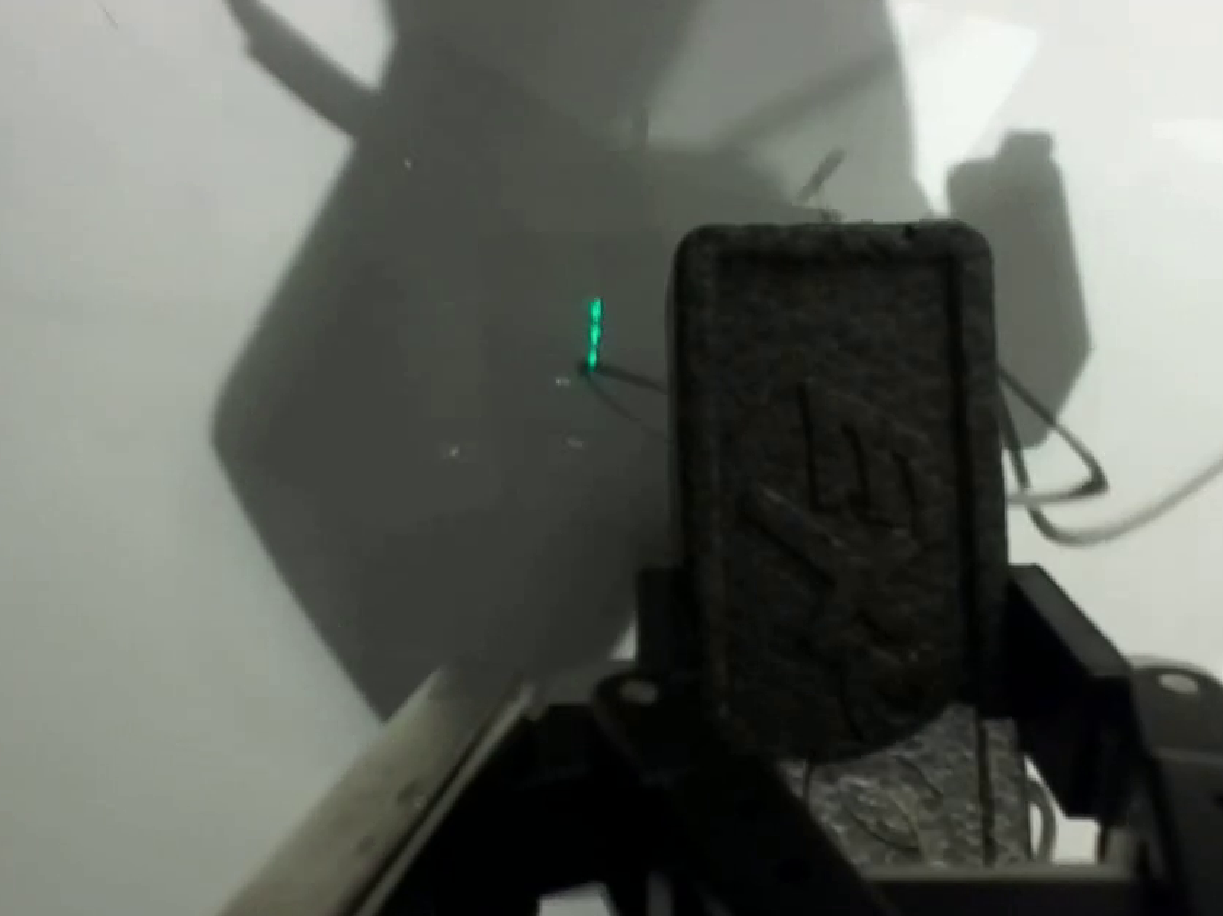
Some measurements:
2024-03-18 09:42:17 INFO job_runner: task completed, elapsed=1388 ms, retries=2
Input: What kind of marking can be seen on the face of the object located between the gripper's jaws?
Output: The face bears character-like lines within a rectangular border.
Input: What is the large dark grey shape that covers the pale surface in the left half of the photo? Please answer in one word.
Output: Shadow.
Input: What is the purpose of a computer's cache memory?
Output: Cache memory stores frequently used data so that the processor can access it more quickly than from main memory.
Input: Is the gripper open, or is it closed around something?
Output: The gripper is closed around an object held between its jaws.
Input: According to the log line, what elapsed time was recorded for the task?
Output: The recorded elapsed time was 1388 ms.
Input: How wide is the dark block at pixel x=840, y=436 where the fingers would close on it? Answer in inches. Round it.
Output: 2
